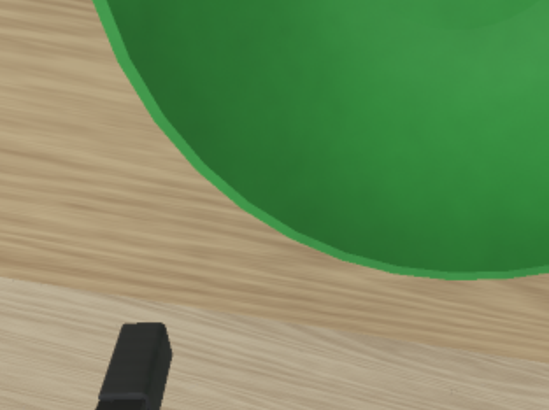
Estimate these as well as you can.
What's the sideways correction so the jaws line up with the bowl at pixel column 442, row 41? [inches] Use a full sentence. -> The left/right gap between the gripper fingers and the bowl measures 1.2 inches to the right.
Is the spot at pixel column 14, row 14 right of the gripper or left of it? Use a full sentence. -> To line up with the spot at pixel column 14, row 14, the gripper must shift left.
I need to know whether the spot at pixel column 237, row 165 is less than 3 inches from the hand's fingertips. Yes or no? -> yes
